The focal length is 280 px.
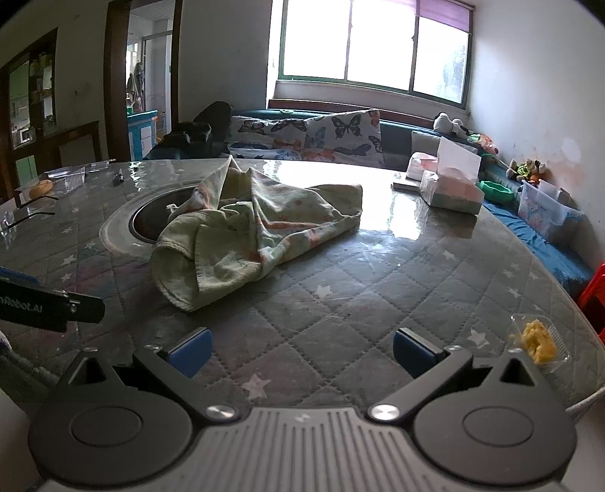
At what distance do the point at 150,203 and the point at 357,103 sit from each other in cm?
259.6

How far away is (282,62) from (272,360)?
3.06 metres

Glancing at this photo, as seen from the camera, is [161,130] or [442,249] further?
[161,130]

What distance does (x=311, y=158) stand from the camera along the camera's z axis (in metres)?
1.88

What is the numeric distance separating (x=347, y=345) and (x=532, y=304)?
271 millimetres

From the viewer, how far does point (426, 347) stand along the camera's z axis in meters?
0.10

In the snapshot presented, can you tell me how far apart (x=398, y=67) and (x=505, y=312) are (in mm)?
3069

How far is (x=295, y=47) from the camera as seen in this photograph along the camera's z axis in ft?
7.55

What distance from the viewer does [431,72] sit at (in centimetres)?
231.5

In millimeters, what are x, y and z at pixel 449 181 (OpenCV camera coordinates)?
(296, -162, 493)

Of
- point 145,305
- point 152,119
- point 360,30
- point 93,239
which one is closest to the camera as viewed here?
point 145,305

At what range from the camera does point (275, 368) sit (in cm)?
20.5

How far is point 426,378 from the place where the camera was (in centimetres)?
6.8

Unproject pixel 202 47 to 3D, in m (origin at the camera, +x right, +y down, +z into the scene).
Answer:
(-0.819, -1.772, 1.708)

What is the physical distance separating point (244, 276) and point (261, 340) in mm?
68

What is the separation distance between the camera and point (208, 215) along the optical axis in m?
0.32

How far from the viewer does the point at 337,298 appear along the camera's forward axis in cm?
27.9

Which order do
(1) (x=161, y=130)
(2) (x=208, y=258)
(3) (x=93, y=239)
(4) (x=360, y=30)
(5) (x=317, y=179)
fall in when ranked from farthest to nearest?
(1) (x=161, y=130) → (4) (x=360, y=30) → (5) (x=317, y=179) → (3) (x=93, y=239) → (2) (x=208, y=258)

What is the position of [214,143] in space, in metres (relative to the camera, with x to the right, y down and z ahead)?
(-0.650, -0.887, 1.893)

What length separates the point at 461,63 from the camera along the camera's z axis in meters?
2.18

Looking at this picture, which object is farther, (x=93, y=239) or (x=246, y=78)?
(x=246, y=78)

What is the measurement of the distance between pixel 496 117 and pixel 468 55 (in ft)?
3.14

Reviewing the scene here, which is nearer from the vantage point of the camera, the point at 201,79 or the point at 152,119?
the point at 201,79
